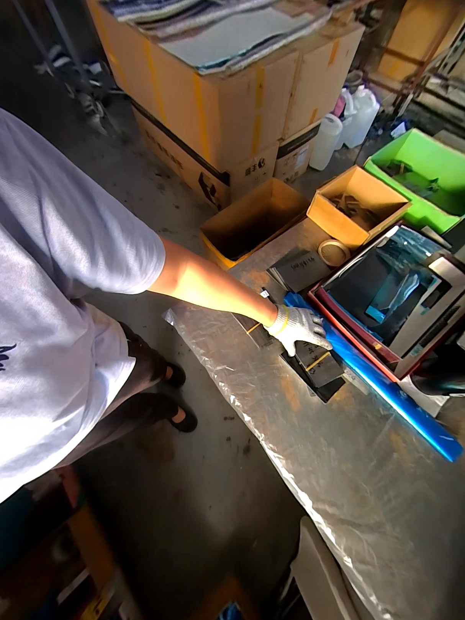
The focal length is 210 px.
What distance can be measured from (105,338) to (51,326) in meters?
0.231

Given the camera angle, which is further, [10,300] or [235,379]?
[235,379]

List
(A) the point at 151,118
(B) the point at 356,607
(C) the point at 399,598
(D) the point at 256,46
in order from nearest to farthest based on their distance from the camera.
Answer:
(C) the point at 399,598 < (B) the point at 356,607 < (D) the point at 256,46 < (A) the point at 151,118

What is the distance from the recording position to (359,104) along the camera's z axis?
149.9 cm

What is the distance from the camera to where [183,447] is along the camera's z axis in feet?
3.688

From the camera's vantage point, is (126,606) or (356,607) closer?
(356,607)

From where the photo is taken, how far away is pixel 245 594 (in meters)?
0.876

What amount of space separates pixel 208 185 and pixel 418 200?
1.261 m

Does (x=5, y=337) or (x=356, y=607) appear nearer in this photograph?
(x=5, y=337)

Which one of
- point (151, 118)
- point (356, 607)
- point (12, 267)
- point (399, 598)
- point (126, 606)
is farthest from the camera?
point (151, 118)

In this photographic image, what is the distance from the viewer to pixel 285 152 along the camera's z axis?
4.603ft

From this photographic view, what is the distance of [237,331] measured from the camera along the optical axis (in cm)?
54.8

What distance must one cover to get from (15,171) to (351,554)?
0.694 meters

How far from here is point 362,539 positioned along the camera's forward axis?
1.308 feet

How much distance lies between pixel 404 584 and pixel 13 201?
0.758m

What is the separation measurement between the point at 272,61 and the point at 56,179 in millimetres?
1210

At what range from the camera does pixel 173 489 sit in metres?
1.066

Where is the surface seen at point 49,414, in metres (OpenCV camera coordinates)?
(-0.195, 0.110, 0.226)

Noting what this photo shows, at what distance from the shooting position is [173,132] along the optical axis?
4.696ft

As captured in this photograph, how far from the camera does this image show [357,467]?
0.440 metres

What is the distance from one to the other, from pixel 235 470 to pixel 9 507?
99.2 centimetres

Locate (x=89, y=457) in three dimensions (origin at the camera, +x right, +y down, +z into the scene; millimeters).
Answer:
(-691, 713, 1029)

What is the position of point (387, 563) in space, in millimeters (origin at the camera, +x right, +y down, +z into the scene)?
(282, 464, 389)
